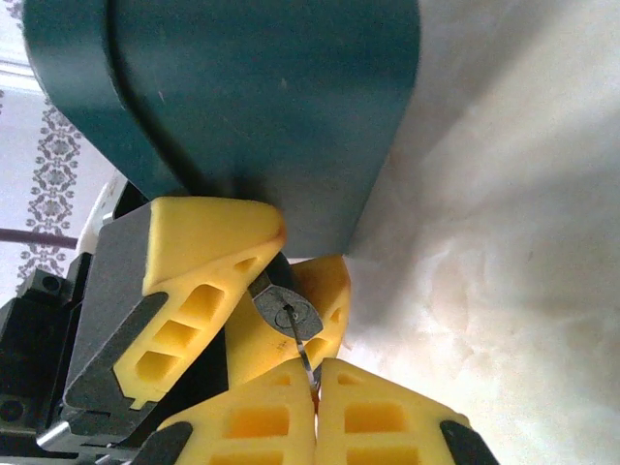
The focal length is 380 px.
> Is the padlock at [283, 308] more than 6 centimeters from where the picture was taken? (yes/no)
yes
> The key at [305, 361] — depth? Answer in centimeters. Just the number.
8.9
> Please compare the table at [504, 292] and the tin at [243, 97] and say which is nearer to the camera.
tin
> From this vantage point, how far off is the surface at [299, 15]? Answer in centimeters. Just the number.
7.1
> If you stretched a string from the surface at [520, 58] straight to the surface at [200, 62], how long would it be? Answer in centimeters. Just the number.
9.3
